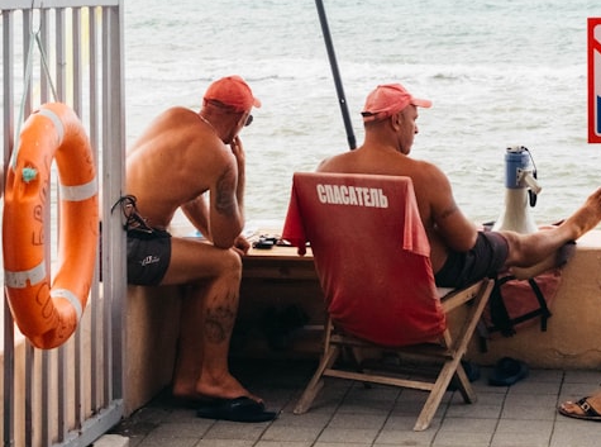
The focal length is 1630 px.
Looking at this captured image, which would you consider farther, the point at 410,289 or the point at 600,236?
the point at 600,236

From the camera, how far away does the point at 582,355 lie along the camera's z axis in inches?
278

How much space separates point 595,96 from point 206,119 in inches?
68.2

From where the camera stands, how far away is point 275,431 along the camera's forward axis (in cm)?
625

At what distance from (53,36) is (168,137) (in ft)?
3.10

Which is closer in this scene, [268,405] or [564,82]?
[268,405]

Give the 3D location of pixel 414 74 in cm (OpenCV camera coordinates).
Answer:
(267, -351, 3824)

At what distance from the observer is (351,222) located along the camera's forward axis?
6.19 m

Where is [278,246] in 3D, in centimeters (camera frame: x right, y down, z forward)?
(-10, 10, 735)

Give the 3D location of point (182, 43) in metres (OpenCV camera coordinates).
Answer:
(-3.18, -4.86, 44.35)

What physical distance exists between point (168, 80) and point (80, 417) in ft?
109

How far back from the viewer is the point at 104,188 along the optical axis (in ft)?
19.8

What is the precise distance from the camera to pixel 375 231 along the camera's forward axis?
6.15m

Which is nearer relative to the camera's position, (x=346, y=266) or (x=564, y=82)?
(x=346, y=266)

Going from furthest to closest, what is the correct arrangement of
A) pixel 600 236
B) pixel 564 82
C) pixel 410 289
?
pixel 564 82 > pixel 600 236 > pixel 410 289

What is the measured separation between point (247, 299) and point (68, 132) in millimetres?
2083

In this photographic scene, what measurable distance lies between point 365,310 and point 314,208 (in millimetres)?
443

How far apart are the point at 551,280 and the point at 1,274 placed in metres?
2.63

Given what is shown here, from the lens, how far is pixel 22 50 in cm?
532

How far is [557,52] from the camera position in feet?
134

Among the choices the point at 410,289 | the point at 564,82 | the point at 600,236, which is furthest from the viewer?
the point at 564,82

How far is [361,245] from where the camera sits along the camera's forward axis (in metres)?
6.20

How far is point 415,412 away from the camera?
6.49m
